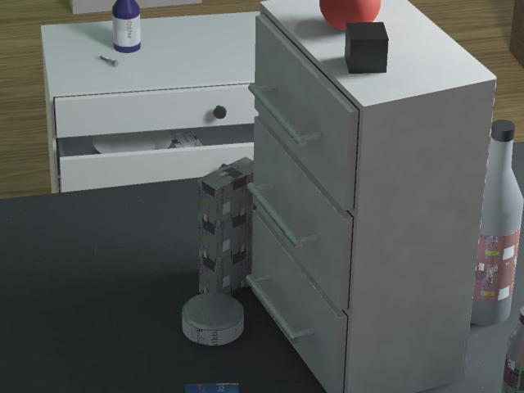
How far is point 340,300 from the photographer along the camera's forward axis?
199.4 centimetres

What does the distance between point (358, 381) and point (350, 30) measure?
465mm

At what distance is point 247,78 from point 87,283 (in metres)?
1.05

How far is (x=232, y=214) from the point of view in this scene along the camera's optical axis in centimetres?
221.9

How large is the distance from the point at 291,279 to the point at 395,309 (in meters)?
0.17

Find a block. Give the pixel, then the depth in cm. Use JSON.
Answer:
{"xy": [366, 47], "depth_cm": 188.6}

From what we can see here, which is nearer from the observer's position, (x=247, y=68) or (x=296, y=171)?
(x=296, y=171)

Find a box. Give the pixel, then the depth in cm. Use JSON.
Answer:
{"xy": [225, 228], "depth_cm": 222.0}

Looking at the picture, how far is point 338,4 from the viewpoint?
195.4 cm

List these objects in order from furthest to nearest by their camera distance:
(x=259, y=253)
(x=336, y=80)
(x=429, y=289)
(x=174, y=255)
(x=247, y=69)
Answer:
(x=247, y=69)
(x=174, y=255)
(x=259, y=253)
(x=429, y=289)
(x=336, y=80)

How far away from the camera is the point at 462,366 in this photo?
6.985 ft

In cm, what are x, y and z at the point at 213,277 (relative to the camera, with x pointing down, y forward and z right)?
(11.3, 225.7, -6.8)

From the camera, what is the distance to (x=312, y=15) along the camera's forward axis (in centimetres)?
203.1

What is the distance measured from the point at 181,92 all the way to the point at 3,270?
3.197 ft

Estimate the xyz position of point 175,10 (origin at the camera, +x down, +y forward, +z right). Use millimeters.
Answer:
(-535, 4612, -248)

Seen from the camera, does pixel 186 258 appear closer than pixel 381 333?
No

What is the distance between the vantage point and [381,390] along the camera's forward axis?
2.09 metres

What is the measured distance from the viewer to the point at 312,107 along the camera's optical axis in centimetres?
194.6

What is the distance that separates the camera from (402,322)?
2040 mm
